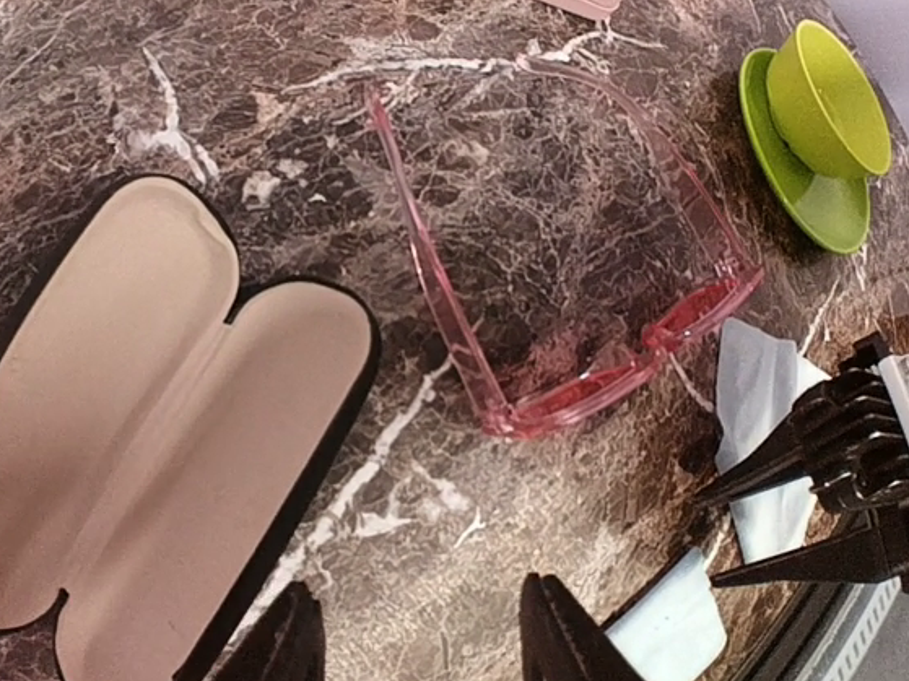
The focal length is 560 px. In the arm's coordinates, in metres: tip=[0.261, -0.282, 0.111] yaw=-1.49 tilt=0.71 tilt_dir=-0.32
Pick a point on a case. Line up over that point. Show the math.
Case: pixel (143, 439)
Where the gripper would land: (331, 524)
Gap right in the image ≈ -0.065 m
Gap up in the image ≈ 0.028 m
Image right, in the arm's axes = (cos(yaw), sin(yaw)) = (cos(-1.49), sin(-1.49)) = (0.081, -0.997)
Image up, in the arm's axes = (-sin(yaw), cos(yaw)) = (0.997, 0.081)
Move = gap right × image right + gap up × image up = -0.065 × (0.081, -0.997) + 0.028 × (0.997, 0.081) = (0.023, 0.067) m
Goal = tip + move = (0.261, -0.282) + (0.023, 0.067) = (0.284, -0.215) m
Length of the move = √(0.023² + 0.067²) = 0.071 m
Lined up before the move (within 0.02 m)? 0.071 ≥ 0.02, so no
